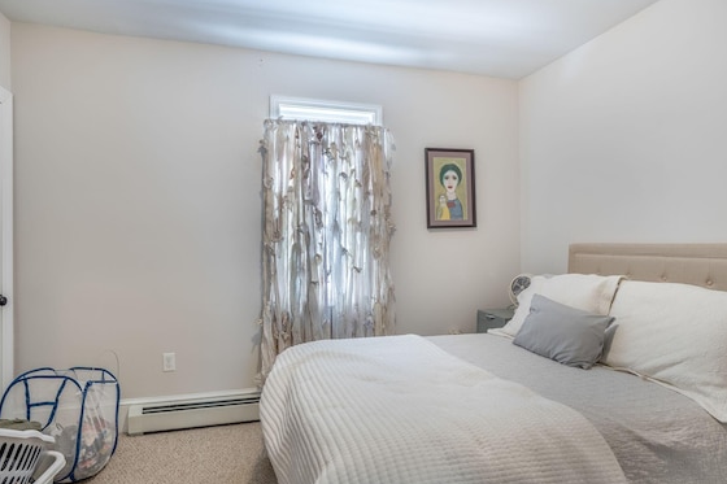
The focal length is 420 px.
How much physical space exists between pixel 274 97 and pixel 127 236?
1.37 metres

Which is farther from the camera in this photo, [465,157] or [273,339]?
[465,157]

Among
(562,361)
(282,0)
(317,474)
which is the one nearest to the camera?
(317,474)

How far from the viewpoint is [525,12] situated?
98.0 inches

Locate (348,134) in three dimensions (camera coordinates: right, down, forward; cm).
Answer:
(-11, -78, 302)

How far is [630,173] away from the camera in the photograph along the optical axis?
101 inches

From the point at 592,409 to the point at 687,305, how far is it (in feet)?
2.58

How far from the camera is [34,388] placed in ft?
7.86

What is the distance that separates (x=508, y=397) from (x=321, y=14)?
229 centimetres

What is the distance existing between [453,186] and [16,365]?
321 cm

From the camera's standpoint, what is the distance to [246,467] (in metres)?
2.20

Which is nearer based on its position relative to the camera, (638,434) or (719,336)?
(638,434)

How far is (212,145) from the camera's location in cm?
288

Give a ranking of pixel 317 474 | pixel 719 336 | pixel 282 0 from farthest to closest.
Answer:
pixel 282 0 → pixel 719 336 → pixel 317 474

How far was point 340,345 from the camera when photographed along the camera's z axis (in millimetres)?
2202

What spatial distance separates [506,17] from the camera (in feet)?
8.37

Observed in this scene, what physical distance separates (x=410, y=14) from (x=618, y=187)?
5.53ft

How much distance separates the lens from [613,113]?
2681mm

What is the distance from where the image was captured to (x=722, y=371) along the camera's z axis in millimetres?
1542

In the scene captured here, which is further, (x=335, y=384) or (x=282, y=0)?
(x=282, y=0)

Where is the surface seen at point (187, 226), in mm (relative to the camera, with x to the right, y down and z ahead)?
(-1195, -105, 2838)

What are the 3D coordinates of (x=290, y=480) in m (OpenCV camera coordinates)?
(-0.24, 0.79, 1.36)

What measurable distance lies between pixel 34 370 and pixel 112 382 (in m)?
0.41
